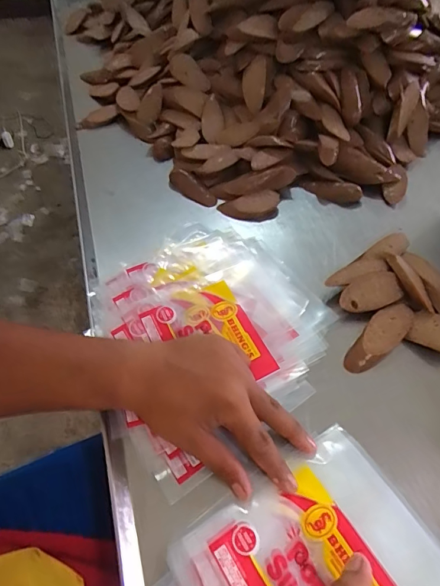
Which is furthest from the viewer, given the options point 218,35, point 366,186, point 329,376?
point 218,35

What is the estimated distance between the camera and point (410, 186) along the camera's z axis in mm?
635

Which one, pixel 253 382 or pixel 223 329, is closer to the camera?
pixel 253 382

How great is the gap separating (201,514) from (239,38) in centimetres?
68.0

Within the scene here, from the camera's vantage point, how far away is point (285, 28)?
24.62 inches

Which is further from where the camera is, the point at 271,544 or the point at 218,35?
the point at 218,35

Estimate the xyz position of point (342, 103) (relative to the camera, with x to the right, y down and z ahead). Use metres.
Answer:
(0.193, -0.300, 0.623)

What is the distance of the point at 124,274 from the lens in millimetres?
484

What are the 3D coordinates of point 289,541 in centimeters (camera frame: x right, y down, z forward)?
(5.9, 21.0, 33.3)

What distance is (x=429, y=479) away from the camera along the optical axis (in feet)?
1.22

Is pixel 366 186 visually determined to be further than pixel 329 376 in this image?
Yes

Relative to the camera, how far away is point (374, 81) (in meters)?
0.67

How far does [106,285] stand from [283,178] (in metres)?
0.31

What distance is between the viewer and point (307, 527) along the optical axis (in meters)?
0.34

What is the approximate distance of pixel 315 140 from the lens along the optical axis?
61.8cm

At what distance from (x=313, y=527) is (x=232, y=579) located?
0.260 ft

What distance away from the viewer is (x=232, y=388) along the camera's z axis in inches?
13.36

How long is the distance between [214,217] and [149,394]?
0.988 ft

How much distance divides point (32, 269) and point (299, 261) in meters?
1.33

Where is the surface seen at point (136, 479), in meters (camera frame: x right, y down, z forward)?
(-0.076, 0.170, 0.359)

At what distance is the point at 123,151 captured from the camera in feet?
2.18

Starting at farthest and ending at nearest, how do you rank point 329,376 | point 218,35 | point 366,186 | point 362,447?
point 218,35
point 366,186
point 329,376
point 362,447

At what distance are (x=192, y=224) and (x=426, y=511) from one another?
0.42 m
